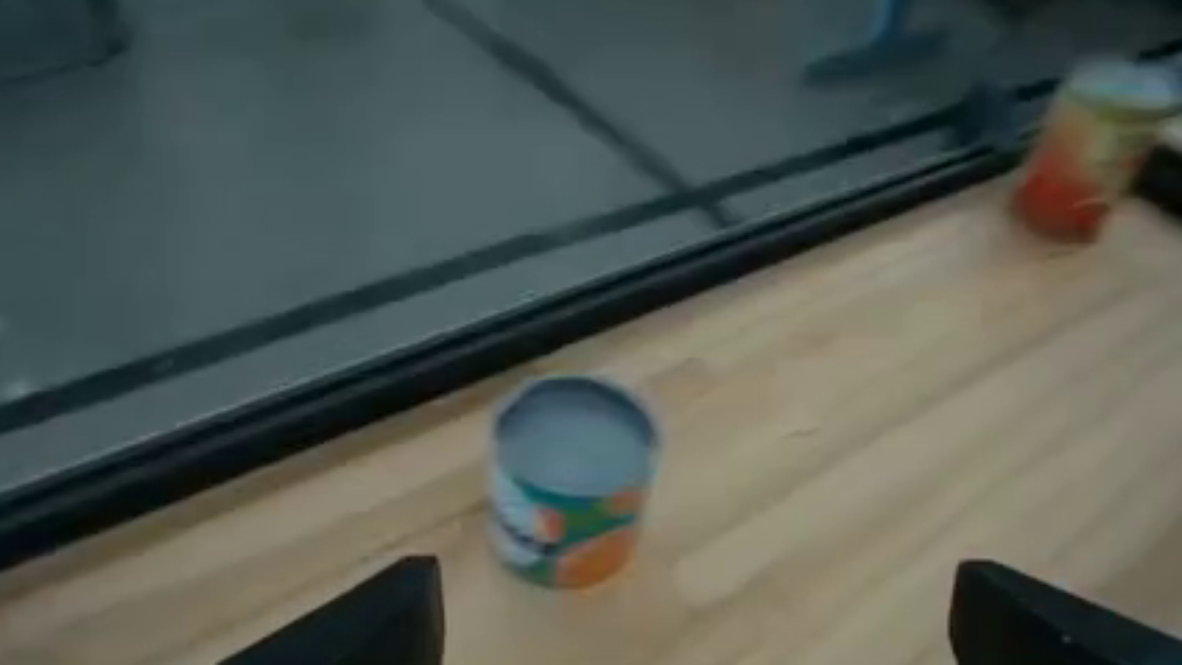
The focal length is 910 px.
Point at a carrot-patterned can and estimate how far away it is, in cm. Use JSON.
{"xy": [1116, 104], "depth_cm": 54.8}
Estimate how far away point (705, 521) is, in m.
0.397
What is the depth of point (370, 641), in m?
0.081
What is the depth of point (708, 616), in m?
0.363
